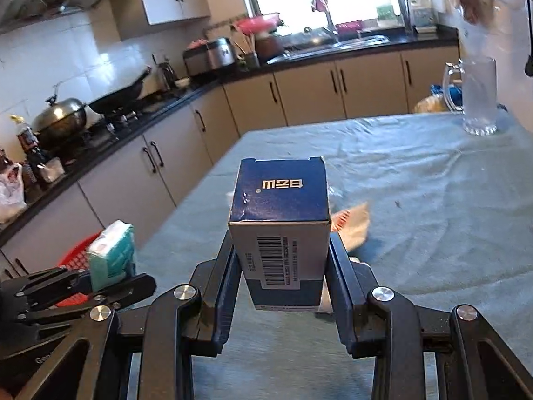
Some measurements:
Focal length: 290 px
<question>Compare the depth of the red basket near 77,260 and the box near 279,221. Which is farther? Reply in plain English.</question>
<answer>Comparing the red basket near 77,260 with the box near 279,221, the object at greater depth is the red basket.</answer>
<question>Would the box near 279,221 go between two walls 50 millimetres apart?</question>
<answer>yep</answer>
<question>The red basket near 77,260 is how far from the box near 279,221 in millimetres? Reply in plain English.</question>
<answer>The direct distance between the box near 279,221 and the red basket near 77,260 works out to 588 millimetres.</answer>
